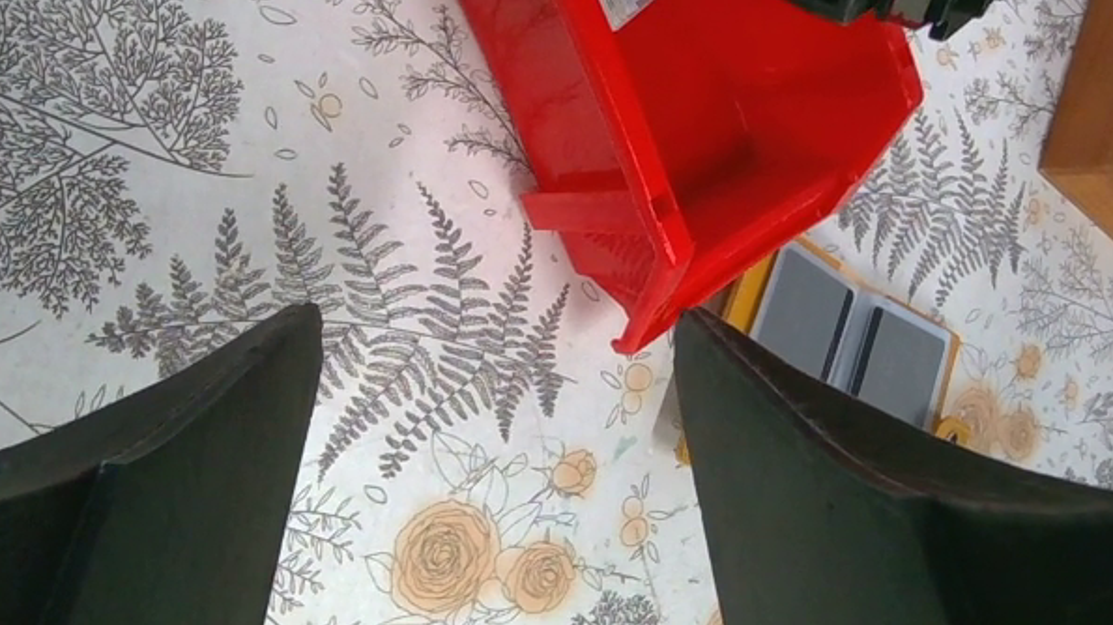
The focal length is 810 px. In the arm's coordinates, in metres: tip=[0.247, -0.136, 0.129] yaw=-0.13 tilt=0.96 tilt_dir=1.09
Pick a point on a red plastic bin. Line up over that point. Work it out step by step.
Red plastic bin: at (708, 120)
Going straight down, the gripper lands at: (333, 282)
Offset right in the picture ≈ 0.151 m
Offset up in the picture ≈ 0.061 m
Picture right, in the arm's axes = (cos(yaw), sin(yaw)) = (cos(-0.13), sin(-0.13)) = (0.992, -0.130)
Picture up, in the arm's axes = (-sin(yaw), cos(yaw)) = (0.130, 0.992)
Move = offset right × picture right + offset up × picture up = 0.151 × (0.992, -0.130) + 0.061 × (0.130, 0.992) = (0.158, 0.041) m
Goal = tip + move = (0.247, -0.136) + (0.158, 0.041) = (0.405, -0.095) m
Distance to move = √(0.158² + 0.041²) = 0.163 m
Already lined up (within 0.02 m)? 0.163 ≥ 0.02, so no
